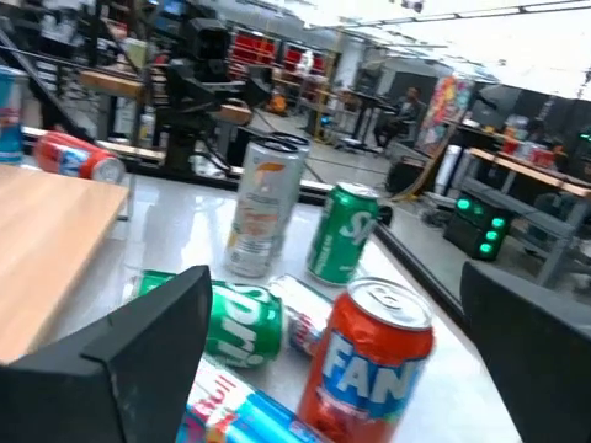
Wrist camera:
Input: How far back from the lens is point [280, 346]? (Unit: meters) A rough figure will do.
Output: 0.31 meters
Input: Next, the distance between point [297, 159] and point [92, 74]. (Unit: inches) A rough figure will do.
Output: 63 inches
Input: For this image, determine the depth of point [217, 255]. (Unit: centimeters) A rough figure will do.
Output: 50 centimeters
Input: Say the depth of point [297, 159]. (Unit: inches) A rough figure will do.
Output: 17 inches
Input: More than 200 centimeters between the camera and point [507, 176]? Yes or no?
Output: Yes
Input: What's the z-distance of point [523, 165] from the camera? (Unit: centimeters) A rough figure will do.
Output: 341 centimeters
